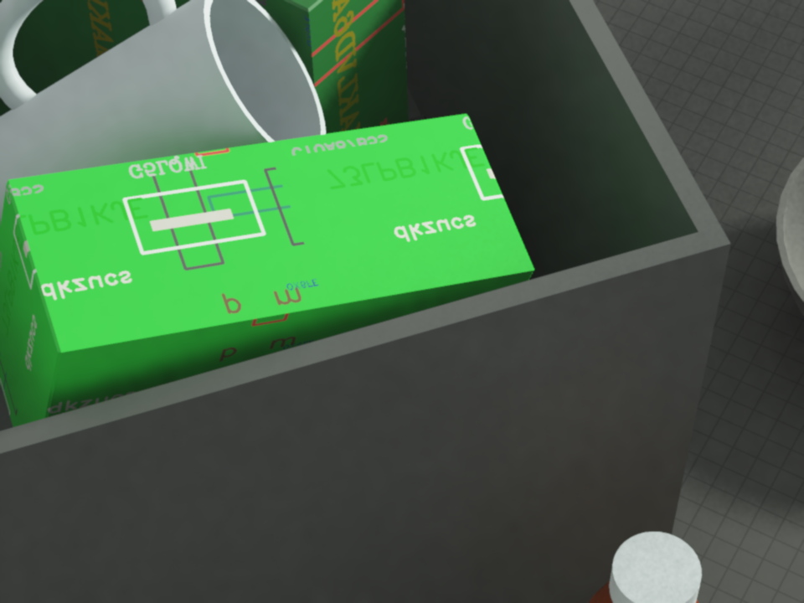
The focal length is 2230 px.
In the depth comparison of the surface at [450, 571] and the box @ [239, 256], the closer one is the box @ [239, 256].
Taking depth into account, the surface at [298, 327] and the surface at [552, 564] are 20 centimetres apart.
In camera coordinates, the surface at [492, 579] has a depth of 86 centimetres.
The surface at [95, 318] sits 68 centimetres from the camera.
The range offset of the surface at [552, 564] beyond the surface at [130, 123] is 12 centimetres.
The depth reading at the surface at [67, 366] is 68 centimetres.
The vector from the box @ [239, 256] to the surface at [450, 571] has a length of 19 centimetres.
